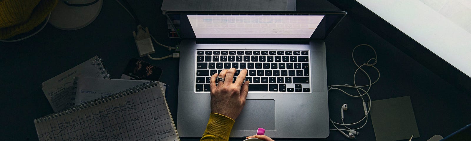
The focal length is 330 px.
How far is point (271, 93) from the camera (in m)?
0.767
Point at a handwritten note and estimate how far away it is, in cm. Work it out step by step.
Location: (99, 88)
Opposite edges: (72, 94), (148, 81)
Apparent size = √((148 − 72)² + (94 − 81)²) = 77 px
Real size ≈ 17.9 cm
Depth = focal length × real size / apparent size = 330 × 17.9 / 77 = 76.7 cm
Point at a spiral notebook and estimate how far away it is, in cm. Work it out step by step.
Location: (66, 82)
Opposite edges: (47, 100), (101, 61)
Apparent size = √((101 − 47)² + (100 − 61)²) = 67 px
Real size ≈ 16.0 cm
Depth = focal length × real size / apparent size = 330 × 16.0 / 67 = 78.8 cm
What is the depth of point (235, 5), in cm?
80.9
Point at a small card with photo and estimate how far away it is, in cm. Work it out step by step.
Location: (141, 71)
Opposite edges: (124, 69), (161, 72)
Apparent size = √((161 − 124)² + (72 − 69)²) = 37 px
Real size ≈ 9.2 cm
Depth = focal length × real size / apparent size = 330 × 9.2 / 37 = 82.1 cm
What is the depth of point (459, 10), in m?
0.598
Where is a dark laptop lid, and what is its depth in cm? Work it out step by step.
Location: (254, 25)
Opposite edges: (172, 24), (346, 14)
Apparent size = √((346 − 172)² + (24 − 14)²) = 174 px
Real size ≈ 38.4 cm
Depth = focal length × real size / apparent size = 330 × 38.4 / 174 = 72.8 cm
